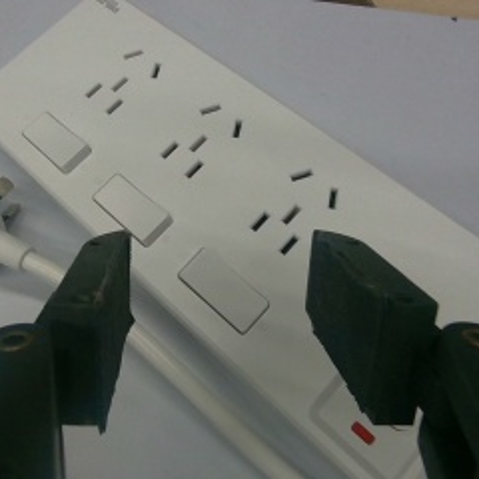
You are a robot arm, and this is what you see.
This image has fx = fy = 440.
On a slide of this picture viewed from its reverse side, which way from the switch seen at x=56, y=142 is the white power strip, left or right?
=> left
If this image were shown on a transparent display and viewed from its front, is the white power strip to the left or right of the switch?
=> right
